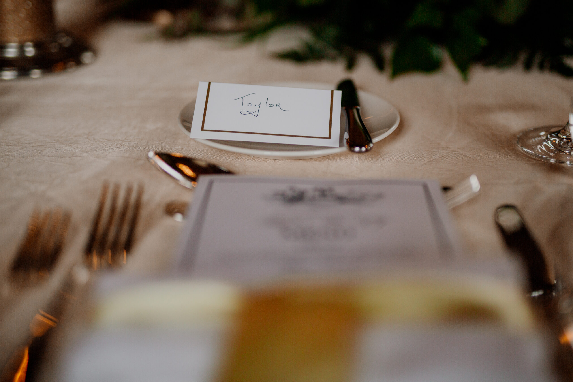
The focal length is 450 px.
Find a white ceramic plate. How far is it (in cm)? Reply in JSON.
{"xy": [369, 114], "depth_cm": 33.1}
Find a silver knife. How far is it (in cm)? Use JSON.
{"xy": [354, 119], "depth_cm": 31.3}
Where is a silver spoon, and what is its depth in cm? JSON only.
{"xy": [184, 167], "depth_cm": 27.7}
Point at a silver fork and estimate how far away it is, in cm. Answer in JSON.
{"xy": [113, 226], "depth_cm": 24.0}
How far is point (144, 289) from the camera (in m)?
0.179
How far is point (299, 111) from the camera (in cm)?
31.1
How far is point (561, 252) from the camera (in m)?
0.235
